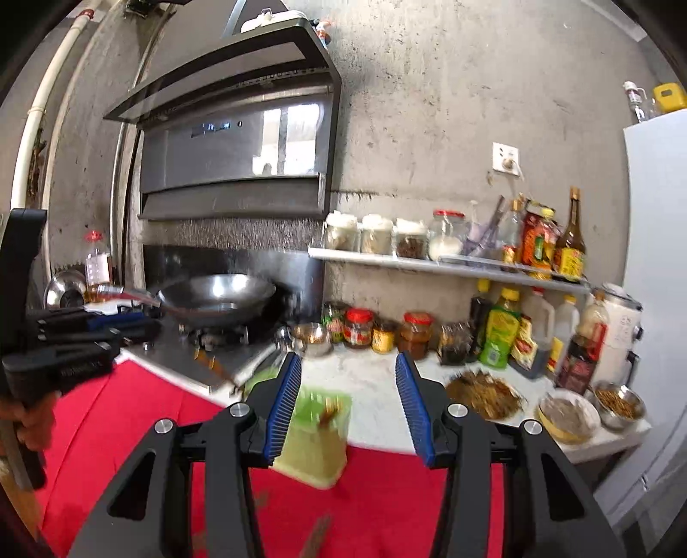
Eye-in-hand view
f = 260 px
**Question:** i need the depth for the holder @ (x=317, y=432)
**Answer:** 289mm

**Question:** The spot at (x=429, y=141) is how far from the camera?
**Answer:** 650mm

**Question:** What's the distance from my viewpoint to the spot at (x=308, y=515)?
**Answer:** 264mm

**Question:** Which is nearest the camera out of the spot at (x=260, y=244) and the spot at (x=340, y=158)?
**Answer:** the spot at (x=340, y=158)

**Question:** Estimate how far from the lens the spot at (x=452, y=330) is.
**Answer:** 708mm

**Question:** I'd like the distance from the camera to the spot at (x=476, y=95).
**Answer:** 569mm

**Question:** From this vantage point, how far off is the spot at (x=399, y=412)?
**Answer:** 512mm

